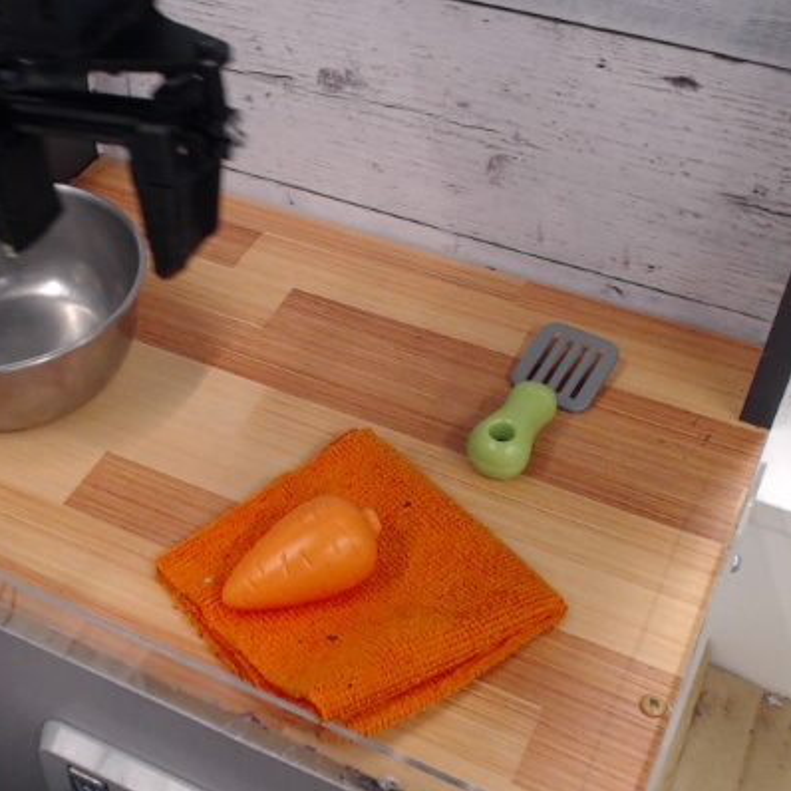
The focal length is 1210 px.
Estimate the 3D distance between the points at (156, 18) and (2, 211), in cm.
7.6
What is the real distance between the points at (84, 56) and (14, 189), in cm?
6.3
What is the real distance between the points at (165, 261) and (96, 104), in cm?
4.7
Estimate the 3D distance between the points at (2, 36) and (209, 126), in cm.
5.9
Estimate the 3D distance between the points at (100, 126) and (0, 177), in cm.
4.2
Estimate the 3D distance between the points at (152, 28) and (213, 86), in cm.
2.7
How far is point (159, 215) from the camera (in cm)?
33.2
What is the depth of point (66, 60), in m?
0.314
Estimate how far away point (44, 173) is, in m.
0.376
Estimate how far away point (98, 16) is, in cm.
31.6
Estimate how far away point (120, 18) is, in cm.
32.6
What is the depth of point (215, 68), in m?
0.304
